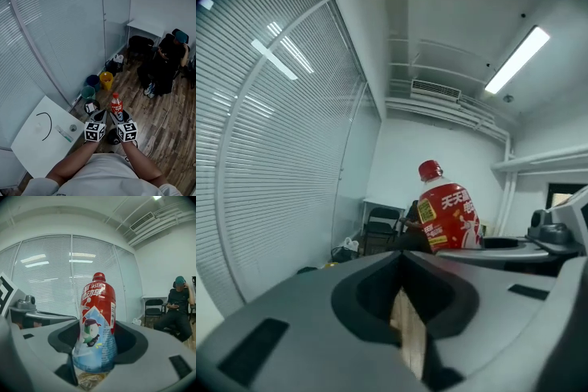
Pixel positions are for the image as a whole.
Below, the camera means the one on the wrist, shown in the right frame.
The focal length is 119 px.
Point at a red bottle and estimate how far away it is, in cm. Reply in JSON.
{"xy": [449, 217], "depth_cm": 10.9}
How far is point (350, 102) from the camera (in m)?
1.01
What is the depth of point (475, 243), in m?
0.10
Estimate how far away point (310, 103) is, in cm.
56.9
